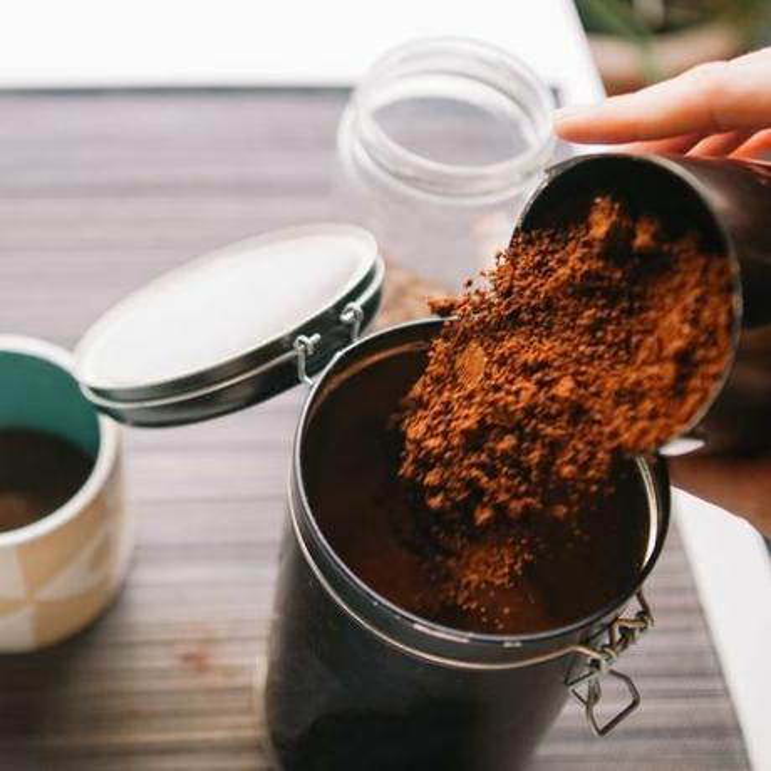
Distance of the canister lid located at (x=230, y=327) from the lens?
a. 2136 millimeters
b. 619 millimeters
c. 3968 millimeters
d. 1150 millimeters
b
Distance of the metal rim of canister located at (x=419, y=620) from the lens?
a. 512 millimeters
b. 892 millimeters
a
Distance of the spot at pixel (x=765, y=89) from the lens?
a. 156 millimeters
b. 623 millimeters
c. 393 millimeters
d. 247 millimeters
b
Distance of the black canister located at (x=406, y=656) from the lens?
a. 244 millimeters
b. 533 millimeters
b
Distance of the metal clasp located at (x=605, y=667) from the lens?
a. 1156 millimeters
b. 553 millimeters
b
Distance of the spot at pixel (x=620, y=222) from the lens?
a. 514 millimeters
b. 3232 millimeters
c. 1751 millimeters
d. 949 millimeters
a
